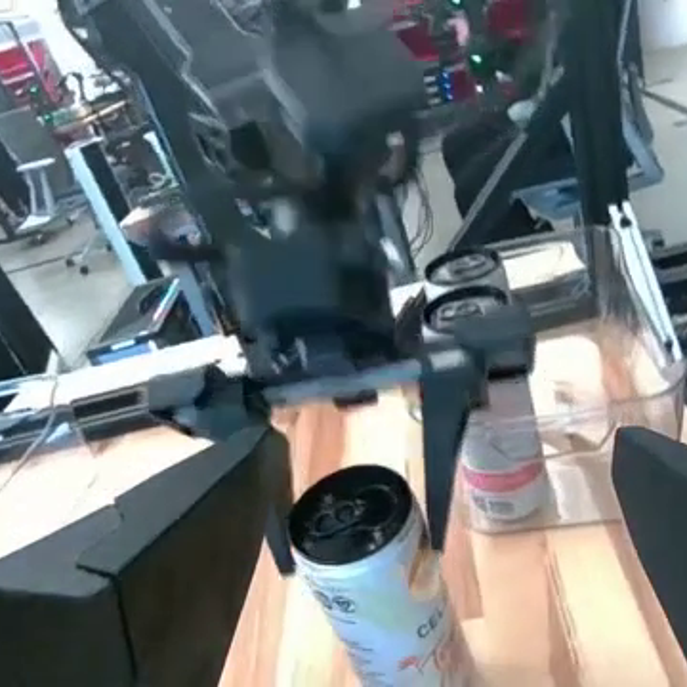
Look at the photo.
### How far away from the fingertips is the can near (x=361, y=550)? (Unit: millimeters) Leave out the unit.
152

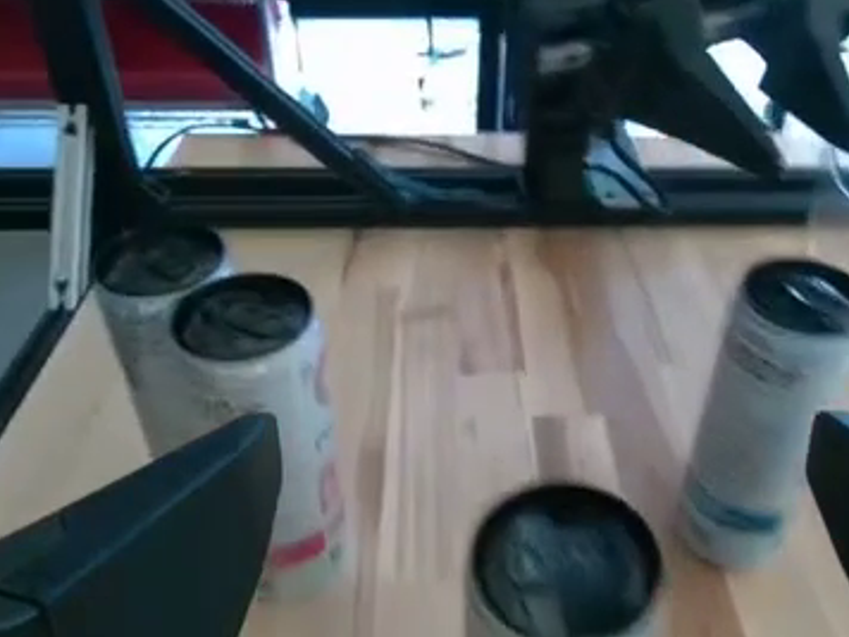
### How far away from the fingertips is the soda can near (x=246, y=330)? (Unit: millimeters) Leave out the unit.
221

